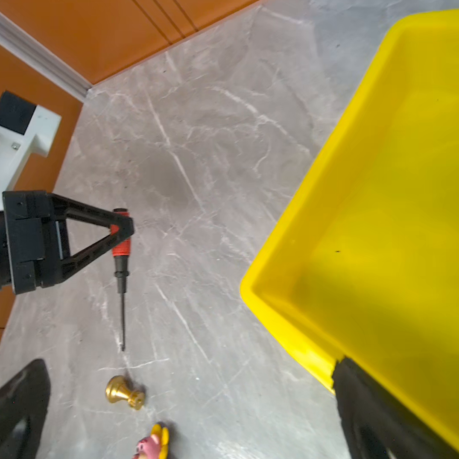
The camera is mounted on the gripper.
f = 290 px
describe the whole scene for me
A black robot gripper is holding a red and black screwdriver over a grey marbled surface. A big yellow bin fills the right side, and a small brass-coloured piece and a pink and yellow figure sit near the bottom. There are orange panels along the top left.
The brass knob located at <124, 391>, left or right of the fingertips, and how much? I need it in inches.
3.0 in to the left
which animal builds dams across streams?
the beaver
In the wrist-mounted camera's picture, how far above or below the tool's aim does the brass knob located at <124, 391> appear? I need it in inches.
9.9 in down
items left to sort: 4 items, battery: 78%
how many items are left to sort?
There are 4 items left to sort.
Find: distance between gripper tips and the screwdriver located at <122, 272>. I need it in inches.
7.4 in
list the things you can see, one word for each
screwdriver, bin, gripper, knob, figurine
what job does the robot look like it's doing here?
It looks like it's picking up small items, probably to put them in the container.
